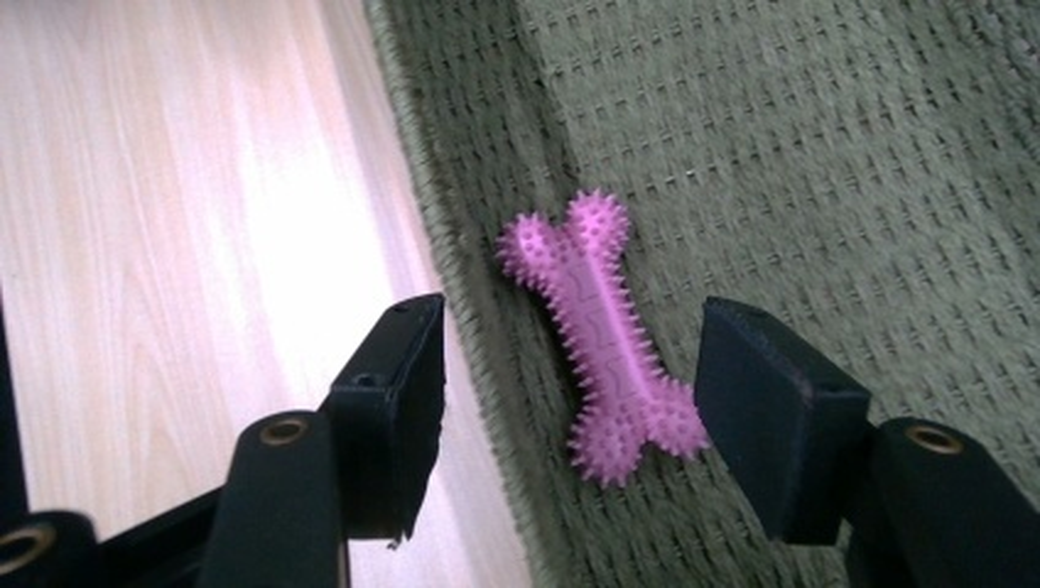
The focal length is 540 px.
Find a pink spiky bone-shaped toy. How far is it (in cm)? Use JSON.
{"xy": [560, 260], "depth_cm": 22.0}
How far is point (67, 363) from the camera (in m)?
0.270
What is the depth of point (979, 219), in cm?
23.6
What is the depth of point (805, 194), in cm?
24.5
